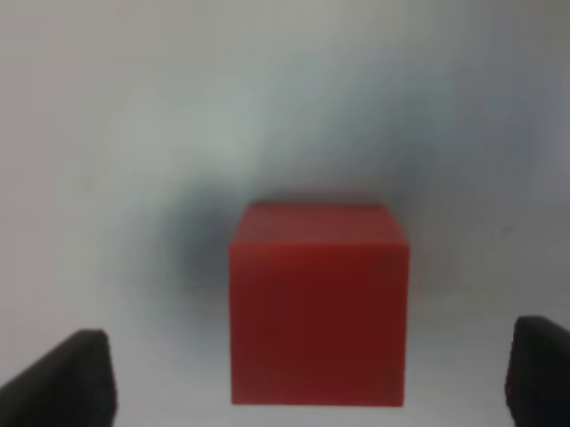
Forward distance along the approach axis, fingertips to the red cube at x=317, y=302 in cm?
0.6 cm
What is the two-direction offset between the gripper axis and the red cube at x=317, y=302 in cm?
right: 0.5 cm and up: 0.8 cm
